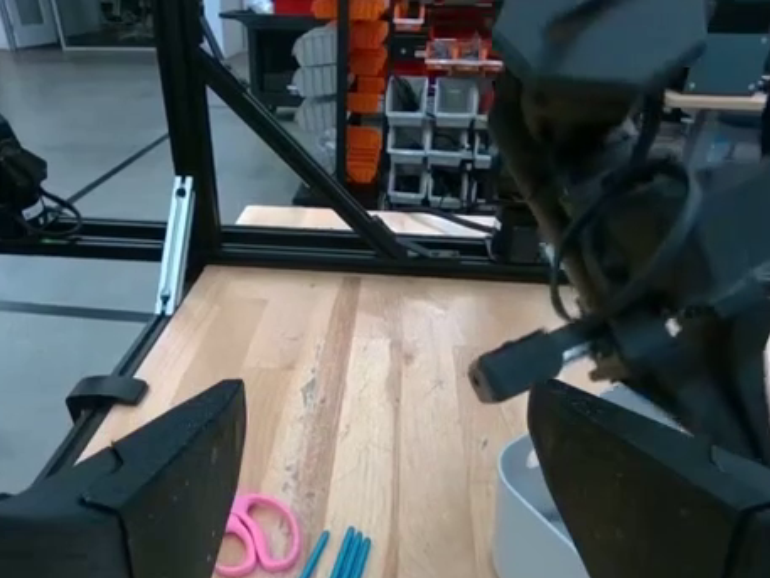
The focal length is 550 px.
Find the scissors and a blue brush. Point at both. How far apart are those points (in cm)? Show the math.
Scissors: pixel (241, 524), depth: about 34.1 cm
Blue brush: pixel (320, 545), depth: about 33.3 cm
Gap in the image plane: about 5.1 cm
Depth gap = 34.1 - 33.3 = 0.8 cm
Distance = sqrt(gap in the image plane^2 + depth gap^2) = sqrt(5.1^2 + 0.8^2) = 5.2 cm
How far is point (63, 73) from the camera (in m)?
5.523
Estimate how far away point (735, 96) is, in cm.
183.4
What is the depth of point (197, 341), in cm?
51.4
